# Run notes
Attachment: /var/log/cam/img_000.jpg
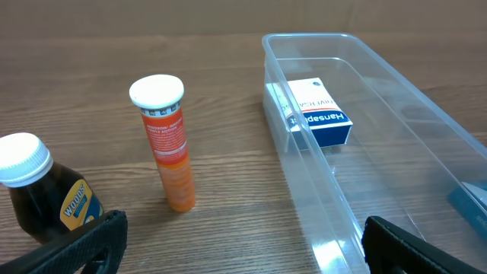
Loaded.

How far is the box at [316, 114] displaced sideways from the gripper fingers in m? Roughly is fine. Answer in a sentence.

The lateral offset of the box at [316, 114] from the gripper fingertips is 0.08 m to the right.

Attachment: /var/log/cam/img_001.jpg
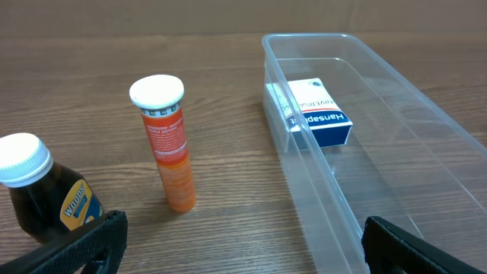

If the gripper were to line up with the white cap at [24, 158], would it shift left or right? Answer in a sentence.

The lateral correction needed for the white cap at [24, 158] is to the left.

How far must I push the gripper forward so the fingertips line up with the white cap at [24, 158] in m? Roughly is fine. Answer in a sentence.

Only counting the approach direction, the white cap at [24, 158] is forward of the fingertip plane by 0.05 m.

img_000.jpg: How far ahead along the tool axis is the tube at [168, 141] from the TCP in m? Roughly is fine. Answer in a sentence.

Along the gripper's pointing direction, the tube at [168, 141] lies ahead of the fingertips by 0.08 m.

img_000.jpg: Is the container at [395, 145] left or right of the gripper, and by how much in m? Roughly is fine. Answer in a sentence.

To be in line with the container at [395, 145], the fingertips should slide 0.17 m to the right.

